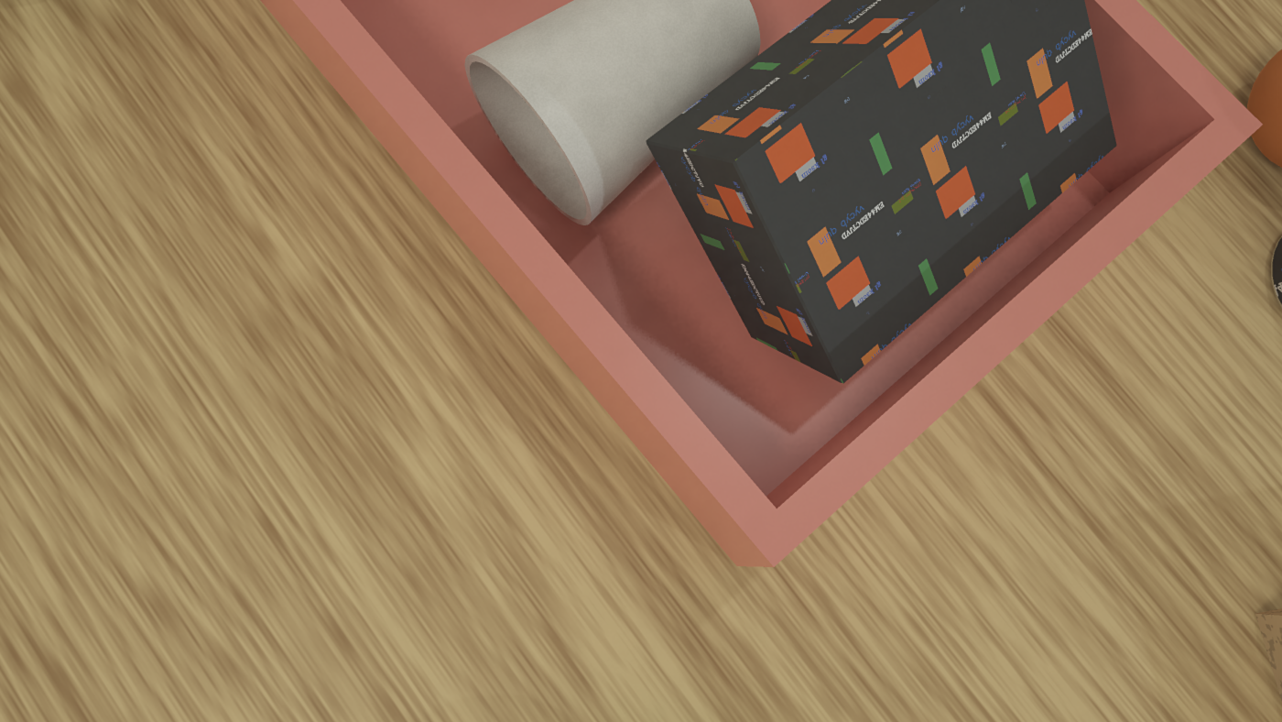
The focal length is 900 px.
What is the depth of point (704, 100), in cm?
34.4
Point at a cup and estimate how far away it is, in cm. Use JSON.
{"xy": [604, 88], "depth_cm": 33.5}
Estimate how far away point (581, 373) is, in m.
0.37
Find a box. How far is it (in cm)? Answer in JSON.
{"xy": [883, 161], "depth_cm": 31.9}
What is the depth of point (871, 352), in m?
0.34
